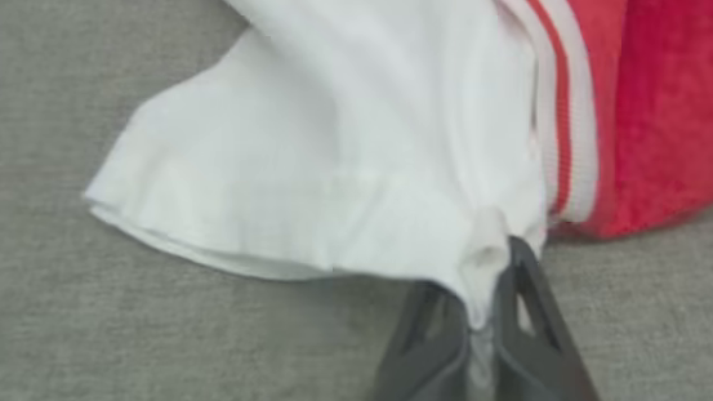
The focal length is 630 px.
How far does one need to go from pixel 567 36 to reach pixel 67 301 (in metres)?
0.11

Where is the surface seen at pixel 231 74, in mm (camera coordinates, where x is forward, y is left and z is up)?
(160, 29, 30)

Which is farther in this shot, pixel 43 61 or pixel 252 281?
pixel 43 61

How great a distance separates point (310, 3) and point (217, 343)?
7.5 centimetres

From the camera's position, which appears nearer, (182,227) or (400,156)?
(400,156)

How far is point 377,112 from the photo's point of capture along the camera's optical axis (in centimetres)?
11.9

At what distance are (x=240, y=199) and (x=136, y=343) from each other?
3.4 centimetres

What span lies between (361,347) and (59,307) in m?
0.06

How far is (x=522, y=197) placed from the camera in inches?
4.28

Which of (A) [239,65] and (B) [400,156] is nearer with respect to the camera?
(B) [400,156]

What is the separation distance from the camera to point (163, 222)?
0.472 feet

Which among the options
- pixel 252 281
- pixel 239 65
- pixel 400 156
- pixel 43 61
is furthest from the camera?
pixel 43 61

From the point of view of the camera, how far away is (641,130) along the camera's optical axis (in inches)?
5.06

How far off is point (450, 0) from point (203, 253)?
74mm

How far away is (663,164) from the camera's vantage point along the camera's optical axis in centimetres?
12.6

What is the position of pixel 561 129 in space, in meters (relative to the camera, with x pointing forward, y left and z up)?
(0.118, -0.040, 0.014)

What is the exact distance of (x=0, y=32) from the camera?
0.19m

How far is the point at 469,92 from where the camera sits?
0.12m

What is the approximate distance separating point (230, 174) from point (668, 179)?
94 millimetres

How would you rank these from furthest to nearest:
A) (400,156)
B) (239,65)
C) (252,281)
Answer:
(239,65) → (252,281) → (400,156)

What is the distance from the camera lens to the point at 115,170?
151 mm

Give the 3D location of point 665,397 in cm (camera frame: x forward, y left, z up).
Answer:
(11.1, -5.9, -3.8)

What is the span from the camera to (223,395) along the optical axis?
0.12 metres
